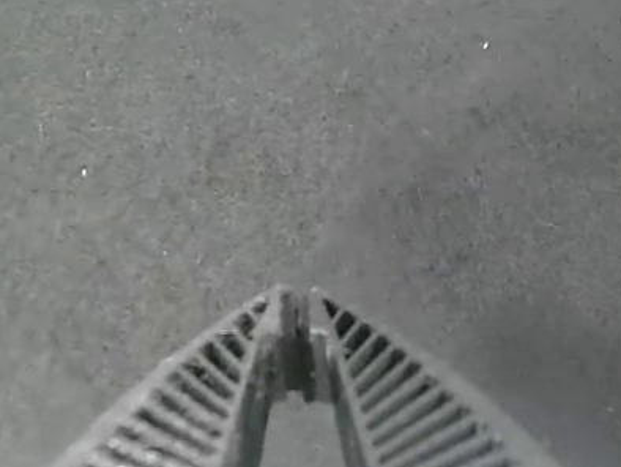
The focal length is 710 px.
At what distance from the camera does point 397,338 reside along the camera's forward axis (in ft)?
0.37

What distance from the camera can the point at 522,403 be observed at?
159mm

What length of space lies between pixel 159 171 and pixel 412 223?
0.07 m

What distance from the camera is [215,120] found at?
18.5 centimetres

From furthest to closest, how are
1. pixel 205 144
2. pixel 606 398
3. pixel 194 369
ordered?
1. pixel 205 144
2. pixel 606 398
3. pixel 194 369

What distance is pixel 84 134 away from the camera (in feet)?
0.62

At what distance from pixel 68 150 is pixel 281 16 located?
6.5 centimetres

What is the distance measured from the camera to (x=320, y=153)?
0.585ft

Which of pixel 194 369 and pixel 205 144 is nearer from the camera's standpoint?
pixel 194 369

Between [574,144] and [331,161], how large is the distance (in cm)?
5.9

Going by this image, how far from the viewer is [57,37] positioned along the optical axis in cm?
19.8

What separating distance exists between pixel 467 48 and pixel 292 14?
47mm

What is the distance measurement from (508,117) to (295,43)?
58mm

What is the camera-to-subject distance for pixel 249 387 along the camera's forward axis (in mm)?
107

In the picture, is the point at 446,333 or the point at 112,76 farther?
the point at 112,76

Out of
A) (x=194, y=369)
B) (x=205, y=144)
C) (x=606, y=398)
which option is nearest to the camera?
(x=194, y=369)

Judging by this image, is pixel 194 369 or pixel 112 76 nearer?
pixel 194 369

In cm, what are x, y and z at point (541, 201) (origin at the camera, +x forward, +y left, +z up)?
(16.7, -5.5, 0.8)

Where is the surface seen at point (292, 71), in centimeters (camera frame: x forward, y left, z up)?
(18.4, 0.5, 4.2)

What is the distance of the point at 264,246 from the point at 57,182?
0.06 meters

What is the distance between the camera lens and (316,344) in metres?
0.12

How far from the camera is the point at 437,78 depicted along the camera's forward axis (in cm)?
17.7

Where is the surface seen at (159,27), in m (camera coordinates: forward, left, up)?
(0.193, 0.040, 0.055)
